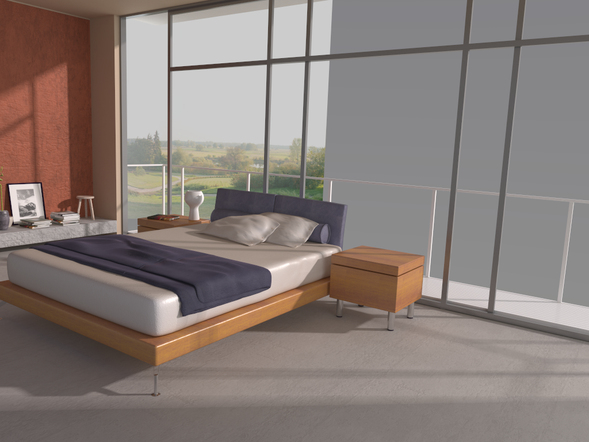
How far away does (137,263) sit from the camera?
366 cm

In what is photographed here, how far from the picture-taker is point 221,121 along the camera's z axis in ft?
79.6

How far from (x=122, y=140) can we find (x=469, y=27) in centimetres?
502

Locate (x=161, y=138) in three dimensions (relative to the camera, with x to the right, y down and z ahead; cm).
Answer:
(-618, -381, 2369)

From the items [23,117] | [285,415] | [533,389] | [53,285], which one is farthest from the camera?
[23,117]

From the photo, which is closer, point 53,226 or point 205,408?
point 205,408

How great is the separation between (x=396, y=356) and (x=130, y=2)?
5353 mm

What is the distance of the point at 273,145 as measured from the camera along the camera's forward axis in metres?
25.1

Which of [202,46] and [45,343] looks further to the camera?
[202,46]

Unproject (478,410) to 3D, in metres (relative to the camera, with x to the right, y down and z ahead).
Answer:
(1.08, 1.11, 2.99)

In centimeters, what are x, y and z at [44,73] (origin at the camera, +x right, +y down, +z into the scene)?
(-341, -202, 697)

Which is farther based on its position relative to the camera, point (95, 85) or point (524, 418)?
point (95, 85)

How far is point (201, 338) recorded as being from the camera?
3264 millimetres

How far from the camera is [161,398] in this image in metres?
2.98

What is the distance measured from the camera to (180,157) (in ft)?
78.9

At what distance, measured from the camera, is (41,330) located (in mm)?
3940

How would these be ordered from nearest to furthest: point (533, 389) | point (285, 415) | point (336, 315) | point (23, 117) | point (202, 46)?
point (285, 415) → point (533, 389) → point (336, 315) → point (23, 117) → point (202, 46)

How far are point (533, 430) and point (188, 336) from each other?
2053mm

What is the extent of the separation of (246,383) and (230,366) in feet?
0.89

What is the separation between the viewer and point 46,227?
672 centimetres

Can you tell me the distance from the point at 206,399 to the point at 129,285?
88cm

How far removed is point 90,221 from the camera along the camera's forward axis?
734 cm

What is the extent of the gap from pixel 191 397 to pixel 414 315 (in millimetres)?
2360
